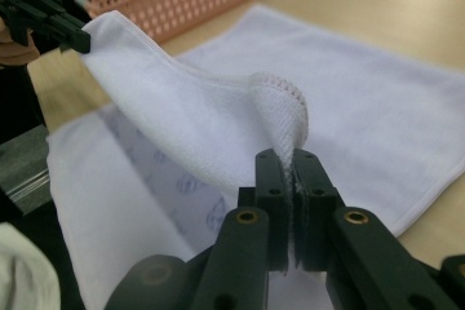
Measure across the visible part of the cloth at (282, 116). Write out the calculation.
Actual size ≈ 45.3 cm
Edges: (50, 174), (461, 72)
Size in the image = √((461 - 50)² + (174 - 72)²) = 423 px
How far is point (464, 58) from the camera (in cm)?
31.1
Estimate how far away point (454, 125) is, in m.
0.251
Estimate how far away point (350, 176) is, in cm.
23.5
